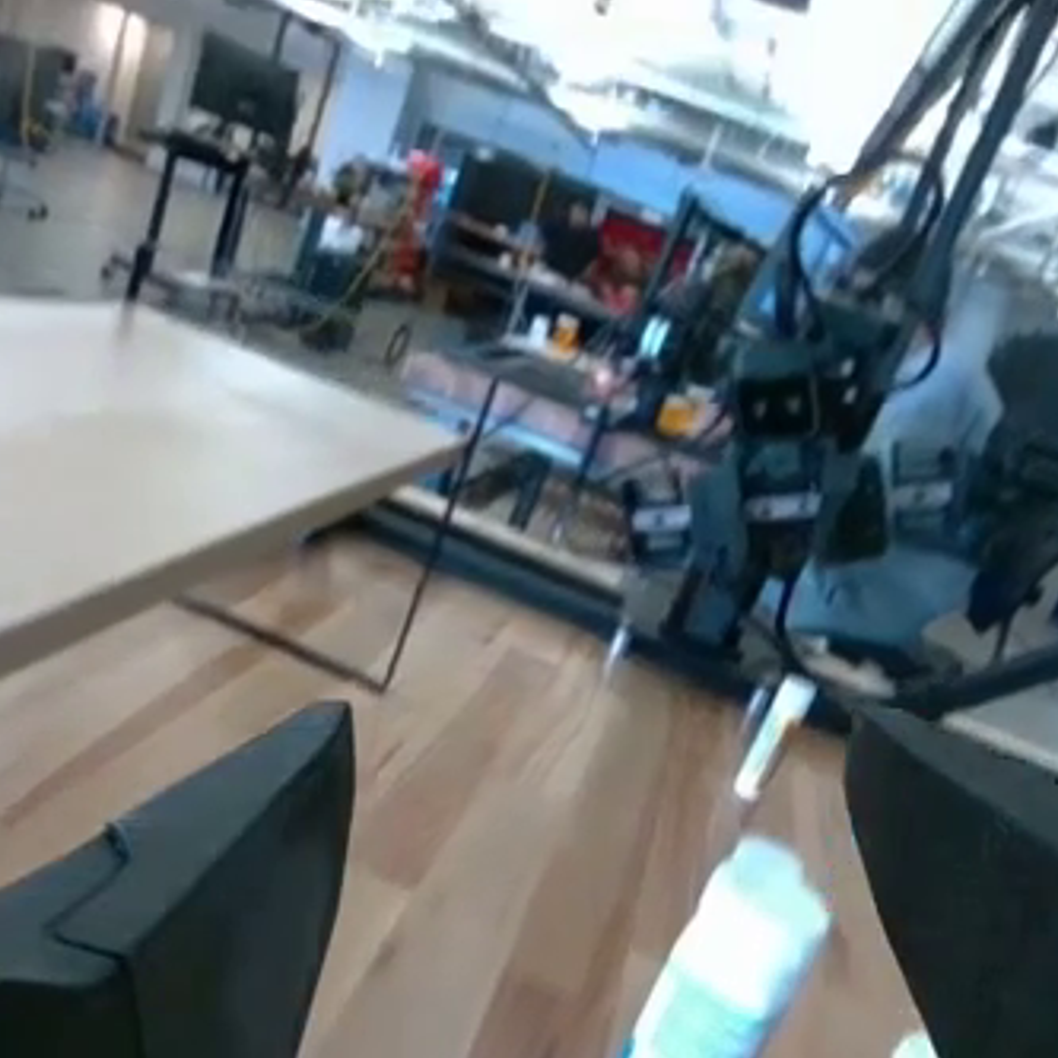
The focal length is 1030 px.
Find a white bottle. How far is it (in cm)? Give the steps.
Position in the image: (745, 951)
Endpoints: (669, 960), (777, 1019)
Span in the image = sqrt((777 - 669)^2 + (1019 - 960)^2) = 123 px
Actual span ≈ 3.8 cm
Depth = focal length * actual span / span in the image = 1030 * 3.8 / 123 = 31.8 cm
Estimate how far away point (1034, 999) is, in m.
0.07
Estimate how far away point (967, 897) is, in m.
0.08
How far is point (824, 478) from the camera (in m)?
0.58
